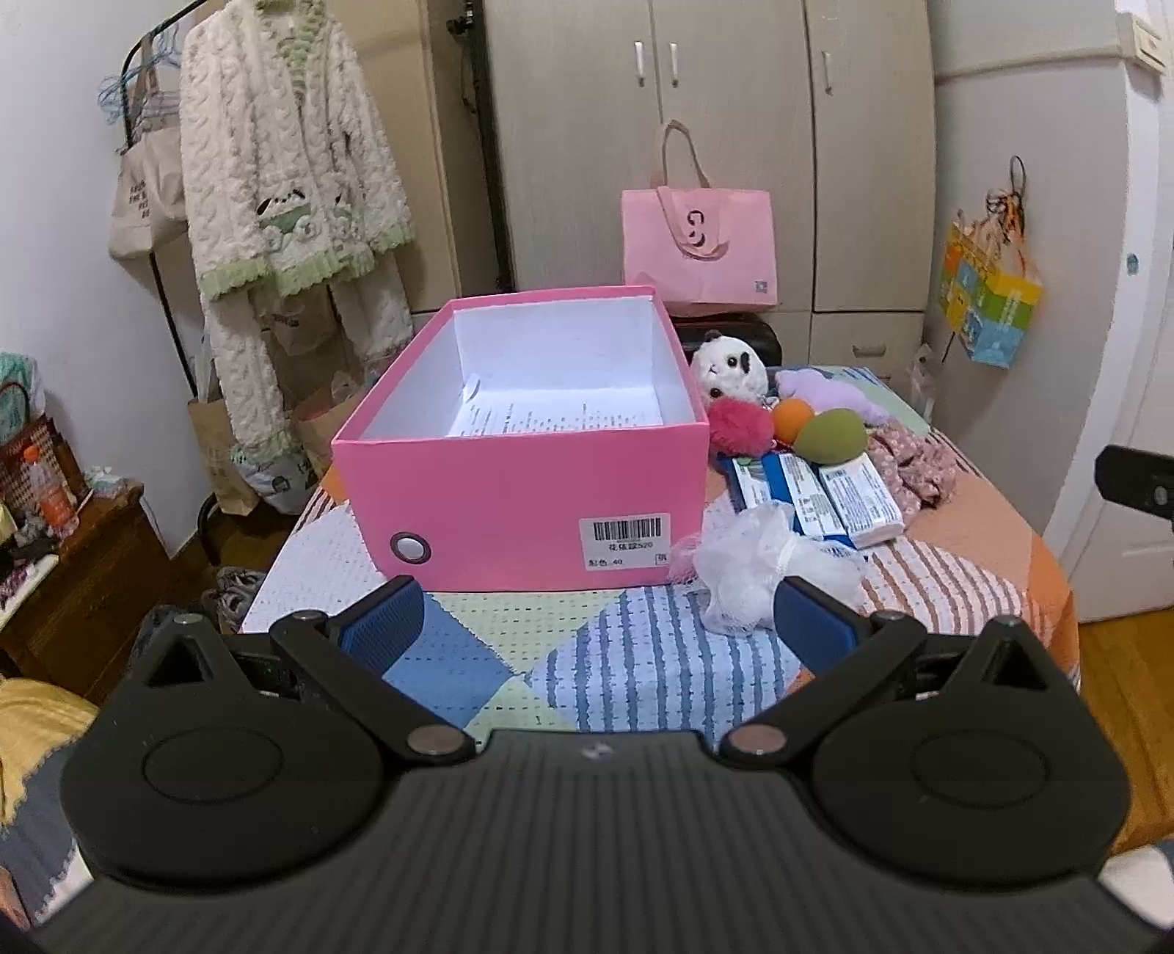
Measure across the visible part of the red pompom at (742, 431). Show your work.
Actual size ≈ 4.1 cm
Endpoints: (742, 400), (742, 456)
Size in pixels = 456 - 400 = 56 px
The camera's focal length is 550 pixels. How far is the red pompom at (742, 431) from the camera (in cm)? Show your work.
Depth = focal length × actual size / size in pixels = 550 × 4.1 / 56 = 40.3 cm
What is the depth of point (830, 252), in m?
1.121
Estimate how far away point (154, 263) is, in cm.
102.7
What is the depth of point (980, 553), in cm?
30.9
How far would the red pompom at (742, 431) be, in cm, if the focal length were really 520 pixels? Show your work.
Depth = focal length × actual size / size in pixels = 520 × 4.1 / 56 = 38.1 cm
